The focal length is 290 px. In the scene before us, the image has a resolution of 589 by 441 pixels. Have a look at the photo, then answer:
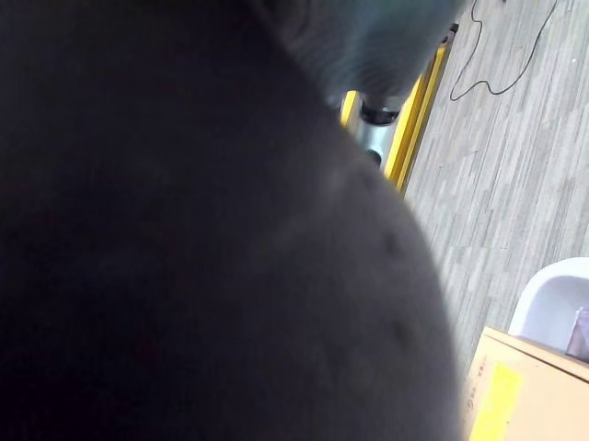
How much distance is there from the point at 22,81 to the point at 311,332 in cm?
10.0

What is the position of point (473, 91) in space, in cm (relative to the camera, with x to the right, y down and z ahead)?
(101.5, -75.7, 151.3)

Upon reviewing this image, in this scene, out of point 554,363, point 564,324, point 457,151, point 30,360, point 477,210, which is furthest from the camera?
point 457,151

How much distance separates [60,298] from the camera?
0.225 ft

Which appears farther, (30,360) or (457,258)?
(457,258)

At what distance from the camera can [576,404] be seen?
22.4cm

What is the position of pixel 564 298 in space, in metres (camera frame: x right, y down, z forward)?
(0.341, 0.077, 0.341)

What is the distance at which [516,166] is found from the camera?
1071mm

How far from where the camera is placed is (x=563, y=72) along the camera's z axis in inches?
38.73

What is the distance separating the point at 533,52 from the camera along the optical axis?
116.1cm

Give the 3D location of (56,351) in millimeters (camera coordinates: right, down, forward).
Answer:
(-52, 27, 66)

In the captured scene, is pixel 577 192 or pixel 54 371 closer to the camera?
pixel 54 371

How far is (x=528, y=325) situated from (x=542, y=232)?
75.6cm

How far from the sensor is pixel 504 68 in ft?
4.303

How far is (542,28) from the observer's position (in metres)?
1.146

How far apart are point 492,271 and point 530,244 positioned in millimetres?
153

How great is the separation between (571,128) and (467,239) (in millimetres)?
492

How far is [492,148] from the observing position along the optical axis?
1.231 m

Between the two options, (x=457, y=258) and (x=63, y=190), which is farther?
(x=457, y=258)

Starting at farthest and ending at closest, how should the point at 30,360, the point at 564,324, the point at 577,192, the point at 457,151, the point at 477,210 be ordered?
the point at 457,151
the point at 477,210
the point at 577,192
the point at 564,324
the point at 30,360

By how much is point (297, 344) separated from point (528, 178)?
4.226 feet

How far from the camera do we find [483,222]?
114.7 centimetres

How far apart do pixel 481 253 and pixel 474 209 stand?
0.731ft
